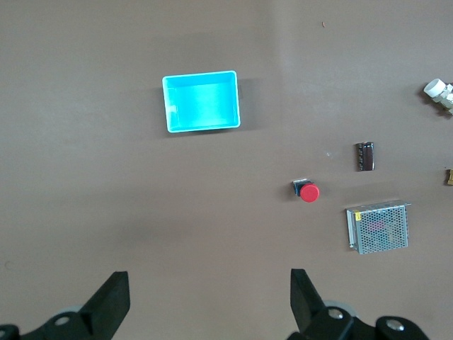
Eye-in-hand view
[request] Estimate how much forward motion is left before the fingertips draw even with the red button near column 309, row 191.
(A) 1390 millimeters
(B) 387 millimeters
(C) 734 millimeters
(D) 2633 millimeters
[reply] (B)
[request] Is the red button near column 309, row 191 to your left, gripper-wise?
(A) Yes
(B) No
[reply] (B)
